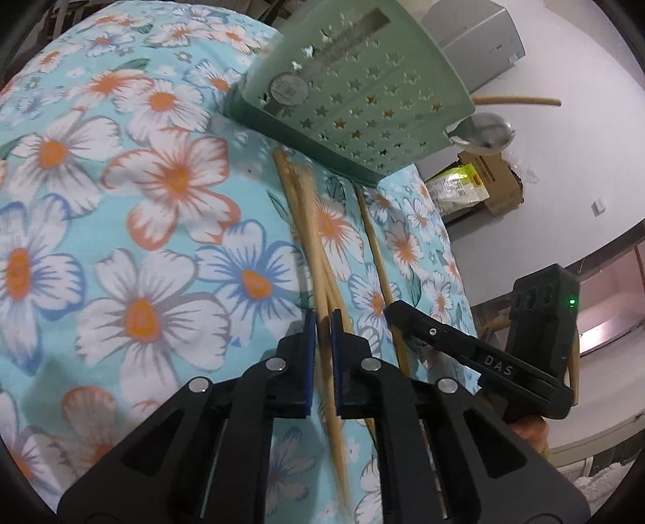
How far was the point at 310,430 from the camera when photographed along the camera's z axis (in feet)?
0.342

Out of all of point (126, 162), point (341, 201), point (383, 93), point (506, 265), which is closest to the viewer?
point (126, 162)

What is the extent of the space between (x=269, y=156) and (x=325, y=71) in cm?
7.0

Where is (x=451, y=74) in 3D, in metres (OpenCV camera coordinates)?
(0.083, -0.118, 0.112)

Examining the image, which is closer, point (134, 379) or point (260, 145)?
point (134, 379)

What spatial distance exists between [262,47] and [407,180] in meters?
0.256

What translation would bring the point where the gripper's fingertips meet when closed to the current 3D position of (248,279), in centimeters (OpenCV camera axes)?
(-3.7, -2.3, -1.3)

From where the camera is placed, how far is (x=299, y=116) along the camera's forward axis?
158mm

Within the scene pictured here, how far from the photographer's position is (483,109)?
1.523 m

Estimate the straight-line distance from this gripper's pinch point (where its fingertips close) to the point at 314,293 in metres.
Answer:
0.018

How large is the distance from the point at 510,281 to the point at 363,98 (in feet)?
6.047

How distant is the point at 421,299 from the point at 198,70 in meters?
0.285

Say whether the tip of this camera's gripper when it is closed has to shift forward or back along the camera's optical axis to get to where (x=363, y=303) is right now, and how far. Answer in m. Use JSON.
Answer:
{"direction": "forward", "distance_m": 0.037}

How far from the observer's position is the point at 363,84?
132 millimetres

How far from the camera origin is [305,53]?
0.358 feet

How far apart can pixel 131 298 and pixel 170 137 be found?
0.284 ft

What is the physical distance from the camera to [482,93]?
1507mm

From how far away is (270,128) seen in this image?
162mm

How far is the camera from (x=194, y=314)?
9.3 cm

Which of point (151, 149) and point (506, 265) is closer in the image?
point (151, 149)

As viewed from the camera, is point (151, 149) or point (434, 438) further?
point (151, 149)

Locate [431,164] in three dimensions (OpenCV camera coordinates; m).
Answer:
(0.971, -0.836, 1.983)

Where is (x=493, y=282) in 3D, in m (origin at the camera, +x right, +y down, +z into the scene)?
(1.245, 0.192, 1.512)

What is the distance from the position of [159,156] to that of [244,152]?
2.20 inches

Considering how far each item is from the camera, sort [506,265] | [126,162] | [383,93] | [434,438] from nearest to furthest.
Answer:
[434,438], [126,162], [383,93], [506,265]

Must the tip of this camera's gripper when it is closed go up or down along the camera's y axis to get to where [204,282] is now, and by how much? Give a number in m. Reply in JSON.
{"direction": "up", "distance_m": 0.023}

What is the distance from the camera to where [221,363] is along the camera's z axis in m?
0.092
